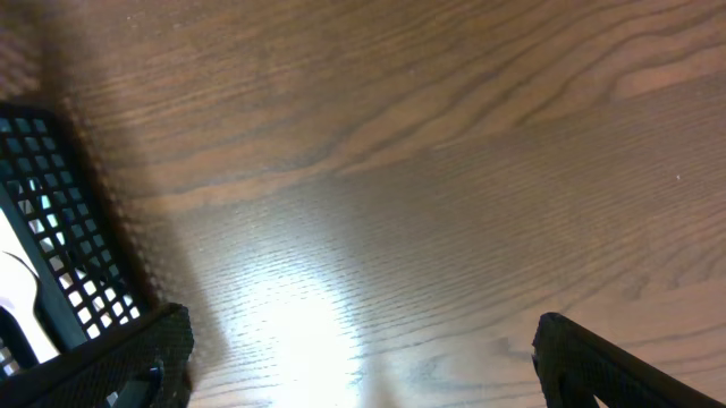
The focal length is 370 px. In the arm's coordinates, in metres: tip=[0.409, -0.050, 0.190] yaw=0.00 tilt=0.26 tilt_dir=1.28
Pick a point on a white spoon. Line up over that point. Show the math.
White spoon: at (18, 283)
Where the gripper would land: (341, 201)
Offset right in the picture ≈ -0.250 m
Offset up in the picture ≈ -0.063 m
Picture right, in the arm's axes = (cos(yaw), sin(yaw)) = (cos(0.00), sin(0.00)) = (1.000, 0.000)
Picture up, in the arm's axes = (-sin(yaw), cos(yaw)) = (0.000, 1.000)
Move = offset right · picture right + offset up · picture up = -0.250 · (1.000, 0.000) + (-0.063) · (0.000, 1.000) = (-0.250, -0.063) m
Target = tip + move = (0.409, -0.050) + (-0.250, -0.063) = (0.159, -0.113) m
Length of the move = √((-0.250)² + (-0.063)²) = 0.258 m
Already lined up (within 0.02 m)? 0.258 ≥ 0.02, so no
